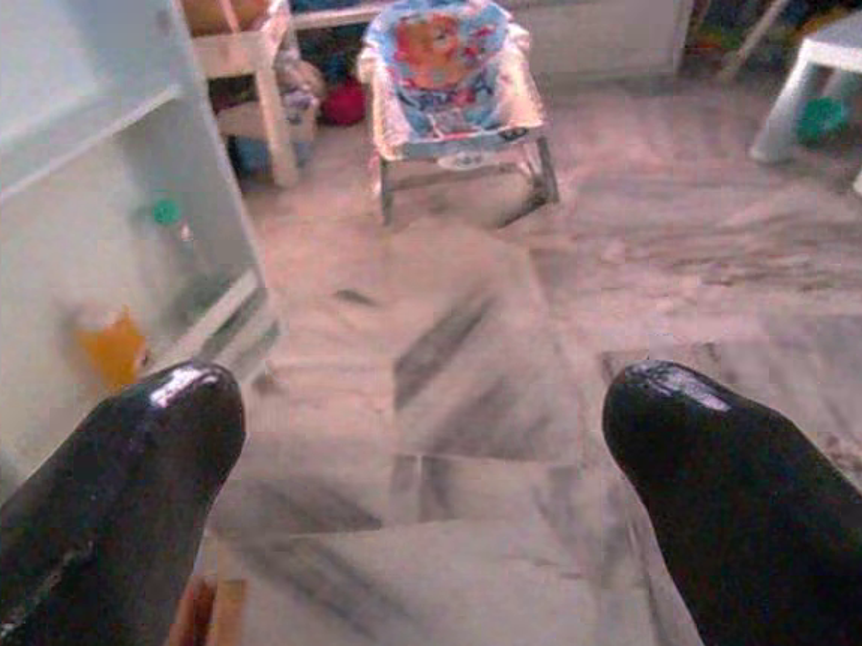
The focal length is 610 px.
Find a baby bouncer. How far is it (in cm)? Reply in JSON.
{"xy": [450, 119], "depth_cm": 153.2}
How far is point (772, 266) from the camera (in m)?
1.251
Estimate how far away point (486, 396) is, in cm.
107.7
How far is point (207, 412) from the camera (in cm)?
8.9
